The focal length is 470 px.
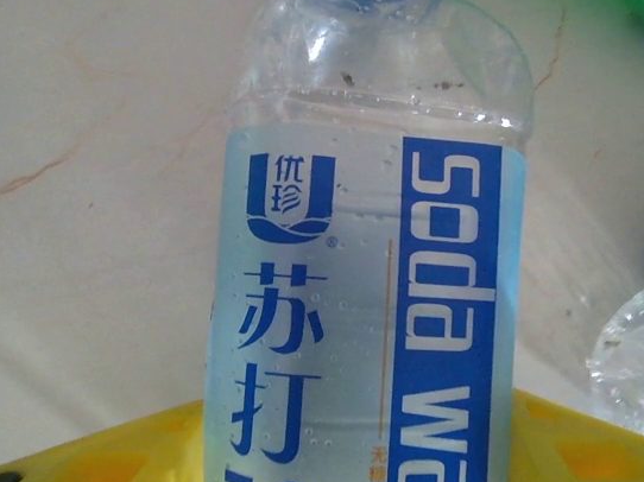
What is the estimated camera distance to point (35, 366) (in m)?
0.11

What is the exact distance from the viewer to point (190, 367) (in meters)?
0.12

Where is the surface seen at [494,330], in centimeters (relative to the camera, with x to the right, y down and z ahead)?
(2.6, 1.4, 6.9)

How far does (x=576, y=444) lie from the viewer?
69 mm

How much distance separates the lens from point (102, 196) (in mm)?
119

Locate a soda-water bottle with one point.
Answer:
[362,305]

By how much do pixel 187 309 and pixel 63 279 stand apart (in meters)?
0.03

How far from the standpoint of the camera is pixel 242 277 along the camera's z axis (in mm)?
72

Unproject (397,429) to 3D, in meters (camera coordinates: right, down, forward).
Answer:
(0.011, 0.027, 0.067)

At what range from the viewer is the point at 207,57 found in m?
0.12

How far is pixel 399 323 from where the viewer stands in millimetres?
68

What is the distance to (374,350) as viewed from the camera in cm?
6.7

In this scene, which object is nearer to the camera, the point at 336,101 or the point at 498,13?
the point at 336,101

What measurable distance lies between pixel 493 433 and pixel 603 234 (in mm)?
90

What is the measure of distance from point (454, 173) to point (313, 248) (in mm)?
24

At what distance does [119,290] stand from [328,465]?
0.07 metres

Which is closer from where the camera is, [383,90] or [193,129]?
[383,90]
